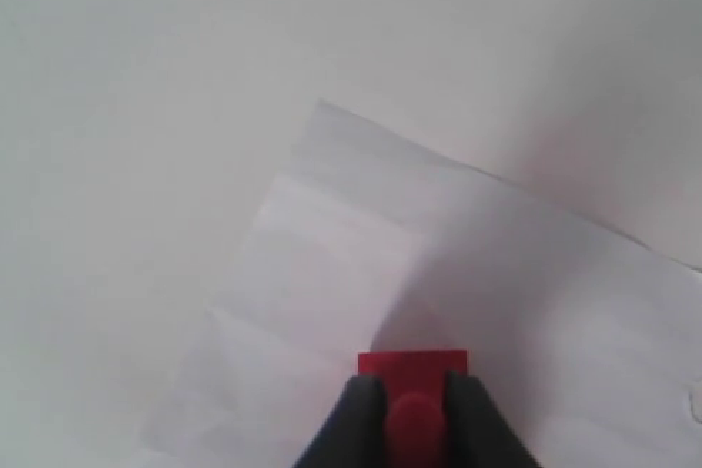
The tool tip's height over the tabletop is 18 millimeters.
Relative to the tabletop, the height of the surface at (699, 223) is 0 millimeters.
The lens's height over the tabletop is 141 millimeters.
